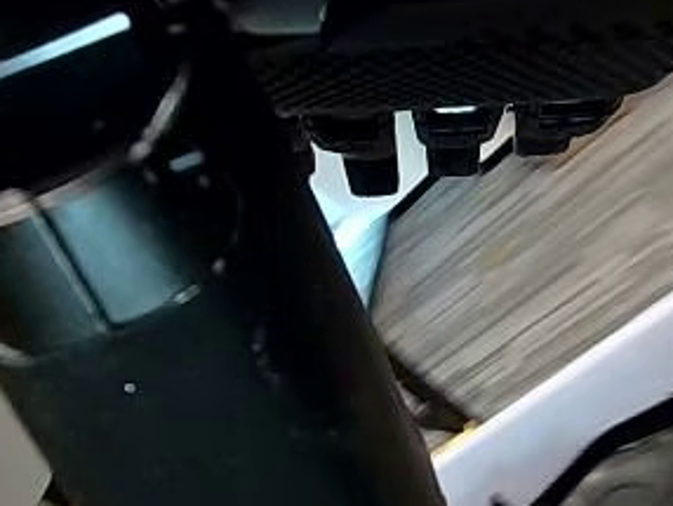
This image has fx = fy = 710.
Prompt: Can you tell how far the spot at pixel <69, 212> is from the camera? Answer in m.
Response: about 0.053 meters

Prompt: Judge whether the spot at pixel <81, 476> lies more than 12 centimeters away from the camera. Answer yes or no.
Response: no

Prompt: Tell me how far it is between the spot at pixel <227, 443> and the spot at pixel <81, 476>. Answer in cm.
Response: about 1.3 centimeters

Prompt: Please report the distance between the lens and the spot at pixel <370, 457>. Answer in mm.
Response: about 67 millimeters

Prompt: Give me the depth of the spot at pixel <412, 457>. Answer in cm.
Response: about 7.2 centimeters

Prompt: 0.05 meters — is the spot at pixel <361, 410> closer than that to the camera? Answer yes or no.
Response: no

